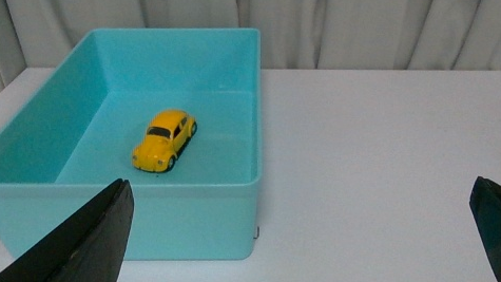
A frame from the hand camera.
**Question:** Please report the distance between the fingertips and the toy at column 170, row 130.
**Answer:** 38.1 centimetres

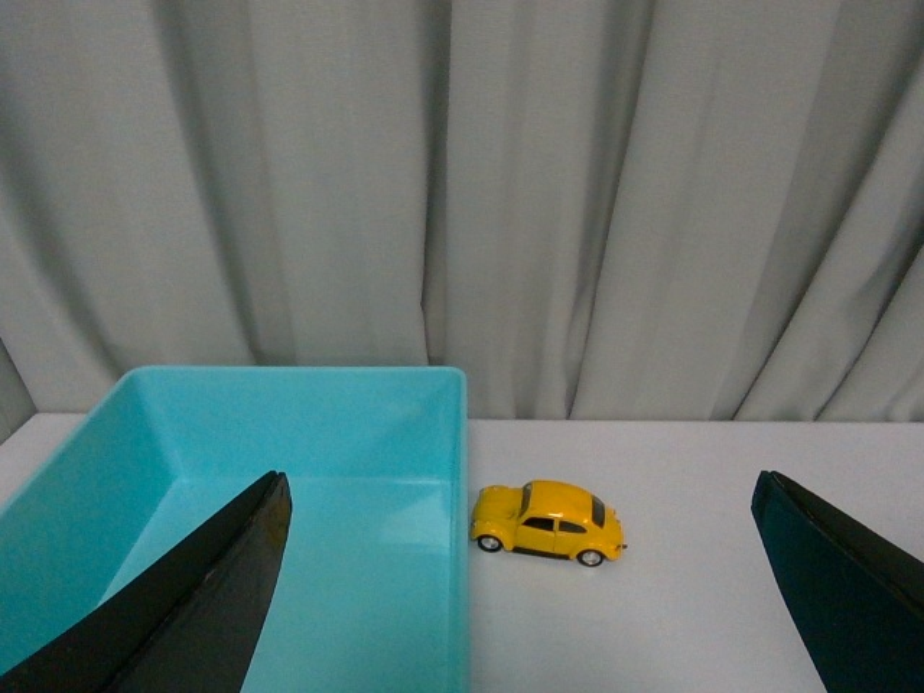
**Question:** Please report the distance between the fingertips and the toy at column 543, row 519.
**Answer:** 30.1 centimetres

